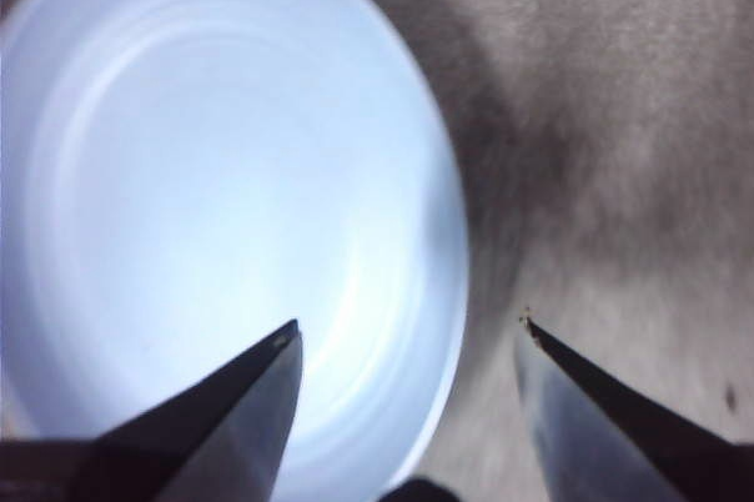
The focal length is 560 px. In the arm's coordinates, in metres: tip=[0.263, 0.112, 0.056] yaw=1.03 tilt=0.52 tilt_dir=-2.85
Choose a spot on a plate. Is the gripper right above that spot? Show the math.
Plate: at (226, 201)
Where the gripper would land: (475, 319)
Gap right in the picture ~ -0.091 m
Gap up in the picture ~ 0.034 m
Picture right, in the arm's axes = (cos(yaw), sin(yaw)) = (cos(1.03), sin(1.03)) = (0.515, 0.857)
Picture up, in the arm's axes = (-sin(yaw), cos(yaw)) = (-0.857, 0.515)
Move = gap right * picture right + gap up * picture up = -0.091 * (0.515, 0.857) + 0.034 * (-0.857, 0.515) = (-0.076, -0.060) m
New position = tip + move = (0.263, 0.112) + (-0.076, -0.060) = (0.187, 0.052) m
Distance to move = sqrt((-0.076)**2 + (-0.060)**2) = 0.097 m
Lined up (within 0.02 m)? 0.097 >= 0.02, so no
